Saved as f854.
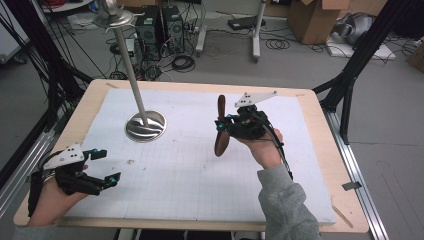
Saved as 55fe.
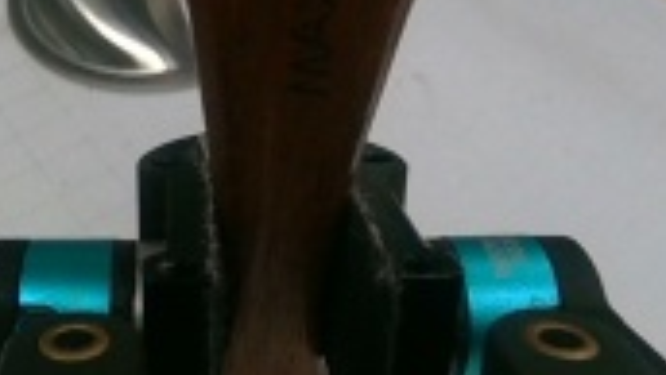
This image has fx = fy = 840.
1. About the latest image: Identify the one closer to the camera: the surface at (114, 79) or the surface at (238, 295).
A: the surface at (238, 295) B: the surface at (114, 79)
A
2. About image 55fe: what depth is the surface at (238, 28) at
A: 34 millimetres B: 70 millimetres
B
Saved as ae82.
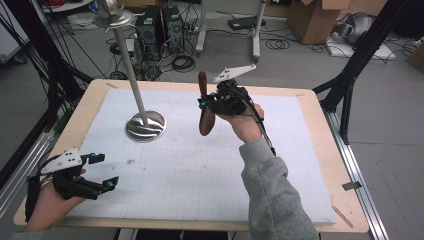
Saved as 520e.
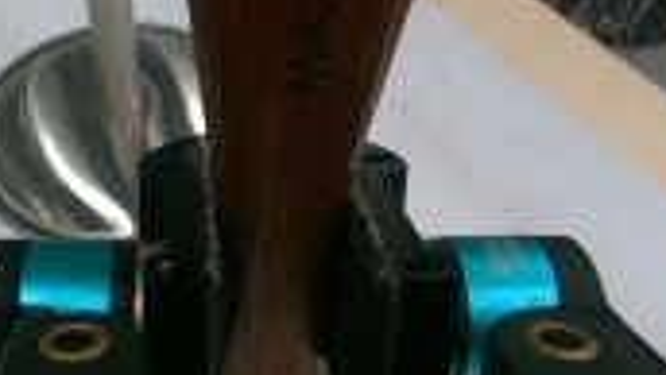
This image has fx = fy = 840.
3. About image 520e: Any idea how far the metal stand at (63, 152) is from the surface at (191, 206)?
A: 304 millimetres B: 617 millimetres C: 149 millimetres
A
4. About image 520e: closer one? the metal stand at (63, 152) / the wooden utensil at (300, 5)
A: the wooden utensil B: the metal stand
A
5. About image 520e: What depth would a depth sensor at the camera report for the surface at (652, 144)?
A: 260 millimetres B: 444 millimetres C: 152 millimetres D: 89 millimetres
B
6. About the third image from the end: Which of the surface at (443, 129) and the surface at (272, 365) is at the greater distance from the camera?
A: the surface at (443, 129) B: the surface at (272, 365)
A
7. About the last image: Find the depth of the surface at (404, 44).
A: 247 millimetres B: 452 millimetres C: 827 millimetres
B
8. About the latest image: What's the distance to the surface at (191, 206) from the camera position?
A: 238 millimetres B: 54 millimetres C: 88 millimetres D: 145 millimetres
C
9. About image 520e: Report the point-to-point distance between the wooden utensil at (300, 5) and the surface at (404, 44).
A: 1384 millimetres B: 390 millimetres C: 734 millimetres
B
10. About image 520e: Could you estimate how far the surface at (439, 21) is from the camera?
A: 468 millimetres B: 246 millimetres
A
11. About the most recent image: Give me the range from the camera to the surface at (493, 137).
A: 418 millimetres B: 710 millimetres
A
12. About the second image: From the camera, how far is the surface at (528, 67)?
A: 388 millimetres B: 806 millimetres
A
